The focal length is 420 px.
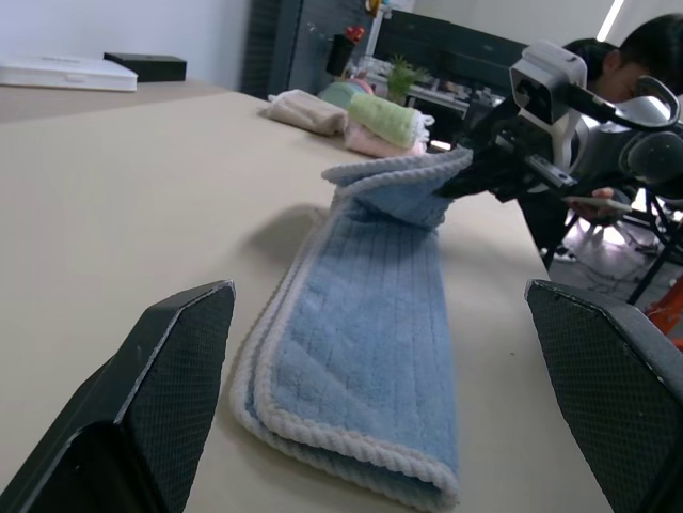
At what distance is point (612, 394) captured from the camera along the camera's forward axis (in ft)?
0.229

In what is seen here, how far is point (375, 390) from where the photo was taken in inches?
8.31

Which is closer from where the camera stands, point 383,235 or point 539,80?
point 539,80

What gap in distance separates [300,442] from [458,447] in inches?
3.07

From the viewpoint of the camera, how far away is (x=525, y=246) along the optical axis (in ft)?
1.647

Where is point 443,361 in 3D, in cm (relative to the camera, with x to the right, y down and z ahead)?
(6.0, 6.2, 25.1)

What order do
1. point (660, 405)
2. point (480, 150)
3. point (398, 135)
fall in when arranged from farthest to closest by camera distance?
point (398, 135) → point (480, 150) → point (660, 405)

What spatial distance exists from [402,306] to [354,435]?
12.9 centimetres

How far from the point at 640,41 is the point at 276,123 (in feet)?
2.858

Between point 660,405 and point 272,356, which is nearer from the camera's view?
point 660,405

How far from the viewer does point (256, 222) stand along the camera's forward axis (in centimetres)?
36.1

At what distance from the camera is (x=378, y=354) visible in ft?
0.781

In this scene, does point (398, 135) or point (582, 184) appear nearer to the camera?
point (582, 184)

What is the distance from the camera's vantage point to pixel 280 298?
26.7cm

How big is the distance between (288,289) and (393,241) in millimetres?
134

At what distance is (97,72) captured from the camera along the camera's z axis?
0.611 meters

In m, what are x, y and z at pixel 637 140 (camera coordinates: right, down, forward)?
(0.255, -0.102, 0.362)

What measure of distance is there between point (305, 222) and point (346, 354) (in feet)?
0.593

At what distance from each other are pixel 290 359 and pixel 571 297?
15.3 centimetres

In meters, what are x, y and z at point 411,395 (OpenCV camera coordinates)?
(0.035, 0.071, 0.218)

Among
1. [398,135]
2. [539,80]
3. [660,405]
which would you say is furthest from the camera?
[398,135]

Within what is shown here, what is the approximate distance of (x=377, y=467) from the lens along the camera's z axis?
175mm

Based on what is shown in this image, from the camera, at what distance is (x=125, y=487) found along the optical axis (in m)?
0.059
